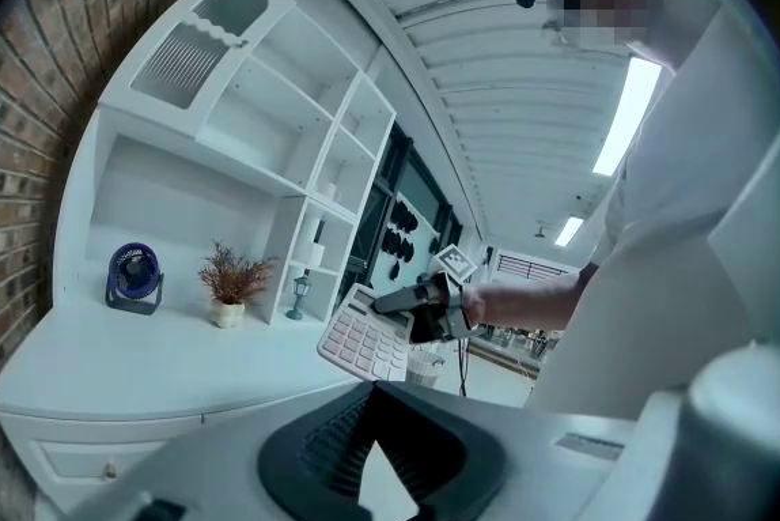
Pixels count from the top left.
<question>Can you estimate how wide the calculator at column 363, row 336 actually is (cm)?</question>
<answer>Around 12.1 centimeters</answer>
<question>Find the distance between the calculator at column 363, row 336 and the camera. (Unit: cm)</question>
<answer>Around 27.4 centimeters</answer>
